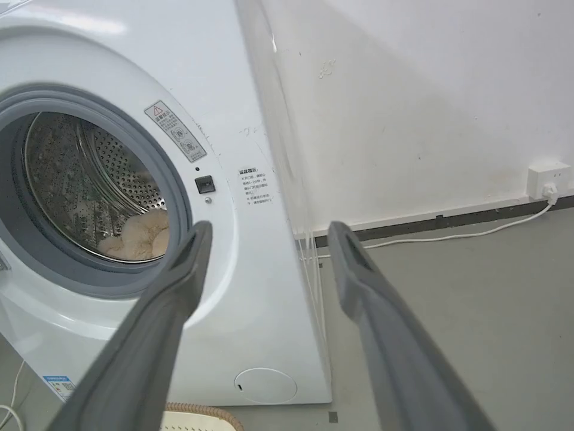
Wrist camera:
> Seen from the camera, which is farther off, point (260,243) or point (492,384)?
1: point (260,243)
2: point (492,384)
2: point (492,384)
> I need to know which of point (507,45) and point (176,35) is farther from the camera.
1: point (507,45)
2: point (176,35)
1: point (507,45)
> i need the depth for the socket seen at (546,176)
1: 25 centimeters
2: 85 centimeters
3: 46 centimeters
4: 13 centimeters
2: 85 centimeters
